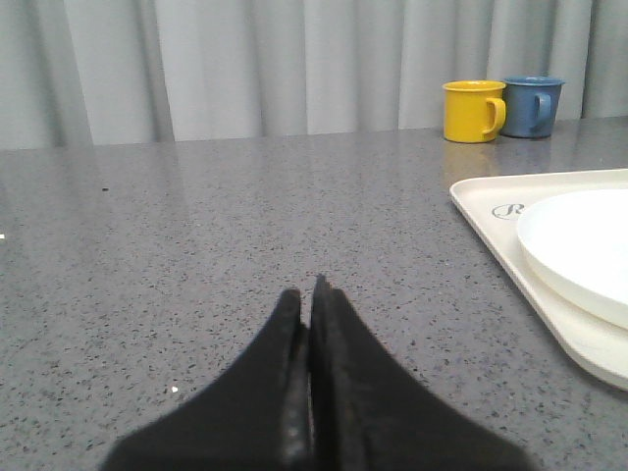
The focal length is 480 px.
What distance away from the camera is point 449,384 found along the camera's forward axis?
22.1 centimetres

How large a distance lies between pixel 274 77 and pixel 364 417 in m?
0.669

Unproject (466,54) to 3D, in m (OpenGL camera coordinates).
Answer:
(0.215, 0.226, -0.686)

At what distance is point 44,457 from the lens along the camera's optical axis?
196 mm

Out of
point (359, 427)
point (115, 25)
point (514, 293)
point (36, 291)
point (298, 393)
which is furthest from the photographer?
point (115, 25)

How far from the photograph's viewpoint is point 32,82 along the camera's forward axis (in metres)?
0.682

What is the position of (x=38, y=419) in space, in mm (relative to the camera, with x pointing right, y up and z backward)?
(-123, -92, -216)

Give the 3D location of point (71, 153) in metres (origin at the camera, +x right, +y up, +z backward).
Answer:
(-0.349, 0.086, -0.694)

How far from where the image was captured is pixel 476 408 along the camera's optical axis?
0.207 meters

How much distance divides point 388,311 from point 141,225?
0.246 m

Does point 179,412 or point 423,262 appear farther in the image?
point 423,262

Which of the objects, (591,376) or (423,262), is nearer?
(591,376)

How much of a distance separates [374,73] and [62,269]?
49.8 cm

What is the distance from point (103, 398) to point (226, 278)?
115mm

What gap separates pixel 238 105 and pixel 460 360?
1.777 feet

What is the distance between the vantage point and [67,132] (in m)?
0.732

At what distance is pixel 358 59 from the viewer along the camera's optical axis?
684mm

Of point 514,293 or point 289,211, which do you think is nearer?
point 514,293

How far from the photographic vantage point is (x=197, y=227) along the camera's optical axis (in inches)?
16.13

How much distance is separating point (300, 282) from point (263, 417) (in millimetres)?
250

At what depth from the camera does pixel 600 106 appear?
0.713 metres

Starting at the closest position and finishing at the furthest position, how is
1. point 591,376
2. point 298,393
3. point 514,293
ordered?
point 298,393, point 591,376, point 514,293

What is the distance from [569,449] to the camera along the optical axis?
18.6 centimetres
